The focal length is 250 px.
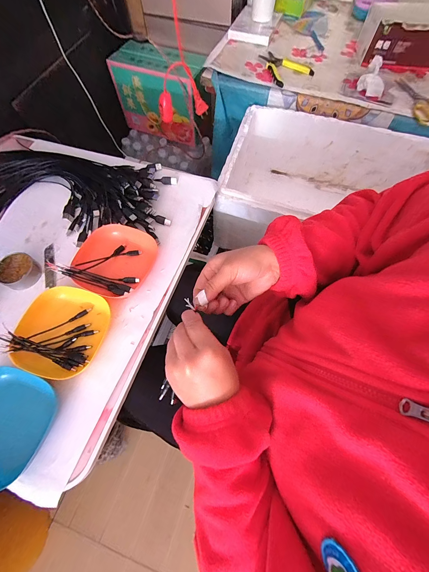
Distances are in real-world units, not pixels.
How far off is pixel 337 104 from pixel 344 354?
2.318ft

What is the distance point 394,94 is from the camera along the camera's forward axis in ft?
2.077

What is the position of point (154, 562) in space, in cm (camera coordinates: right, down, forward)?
(-16.7, 76.7, 68.4)

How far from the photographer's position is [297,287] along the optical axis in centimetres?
31.5

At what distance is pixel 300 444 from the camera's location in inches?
8.67

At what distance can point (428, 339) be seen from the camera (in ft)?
0.569

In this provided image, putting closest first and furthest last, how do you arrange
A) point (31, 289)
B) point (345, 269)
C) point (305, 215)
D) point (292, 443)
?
point (292, 443) → point (345, 269) → point (31, 289) → point (305, 215)

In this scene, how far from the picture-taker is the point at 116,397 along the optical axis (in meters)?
0.376

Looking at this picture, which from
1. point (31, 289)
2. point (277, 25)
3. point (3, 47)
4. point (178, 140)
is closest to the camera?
point (31, 289)

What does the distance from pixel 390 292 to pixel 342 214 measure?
17.0cm

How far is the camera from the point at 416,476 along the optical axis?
140 millimetres

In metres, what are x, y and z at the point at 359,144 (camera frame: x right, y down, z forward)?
(0.394, -0.384, 0.670)

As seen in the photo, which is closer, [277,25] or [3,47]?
[3,47]

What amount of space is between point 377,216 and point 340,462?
0.279 meters

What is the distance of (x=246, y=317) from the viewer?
0.460 m

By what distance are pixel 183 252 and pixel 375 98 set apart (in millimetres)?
648

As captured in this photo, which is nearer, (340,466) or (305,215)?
(340,466)

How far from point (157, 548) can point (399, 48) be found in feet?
4.933

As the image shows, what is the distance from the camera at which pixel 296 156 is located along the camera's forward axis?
0.762m

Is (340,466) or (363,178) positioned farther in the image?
(363,178)

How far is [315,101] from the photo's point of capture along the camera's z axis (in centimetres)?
64.5

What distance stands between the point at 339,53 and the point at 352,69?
0.087 meters

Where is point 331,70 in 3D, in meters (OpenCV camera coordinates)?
(0.327, -0.605, 0.691)
